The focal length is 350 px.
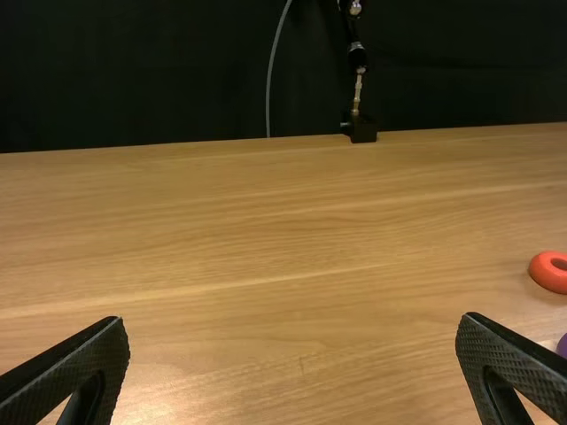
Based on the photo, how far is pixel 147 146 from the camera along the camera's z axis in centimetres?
56.6

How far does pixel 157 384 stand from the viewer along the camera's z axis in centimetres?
22.9

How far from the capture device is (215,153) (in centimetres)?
54.8

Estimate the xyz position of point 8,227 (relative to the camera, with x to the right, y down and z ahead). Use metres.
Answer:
(-0.301, 0.018, 0.371)

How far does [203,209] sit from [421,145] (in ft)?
1.30

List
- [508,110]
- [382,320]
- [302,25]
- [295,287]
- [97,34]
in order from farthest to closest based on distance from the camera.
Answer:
[508,110], [302,25], [97,34], [295,287], [382,320]

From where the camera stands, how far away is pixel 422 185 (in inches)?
18.69

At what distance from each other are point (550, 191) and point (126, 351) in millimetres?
559

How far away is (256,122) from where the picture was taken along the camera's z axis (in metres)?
0.67

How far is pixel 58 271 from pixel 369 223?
0.32 m

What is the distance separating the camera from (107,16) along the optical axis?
0.54 metres

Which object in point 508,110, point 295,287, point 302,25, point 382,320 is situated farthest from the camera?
point 508,110

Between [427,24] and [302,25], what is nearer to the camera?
[302,25]

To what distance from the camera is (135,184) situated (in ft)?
1.50

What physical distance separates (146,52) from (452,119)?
2.091ft

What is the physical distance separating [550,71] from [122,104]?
2.917ft

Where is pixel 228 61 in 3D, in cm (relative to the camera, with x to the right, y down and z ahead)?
(-10.3, -26.4, 60.9)

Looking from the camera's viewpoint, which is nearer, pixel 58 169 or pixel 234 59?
pixel 58 169

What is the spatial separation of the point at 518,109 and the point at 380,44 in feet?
1.25

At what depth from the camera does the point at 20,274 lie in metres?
0.31

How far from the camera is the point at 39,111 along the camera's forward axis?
58.1cm

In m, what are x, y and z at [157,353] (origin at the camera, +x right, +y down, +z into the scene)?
(-0.093, 0.103, 0.249)

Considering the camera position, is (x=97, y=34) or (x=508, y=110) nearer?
(x=97, y=34)
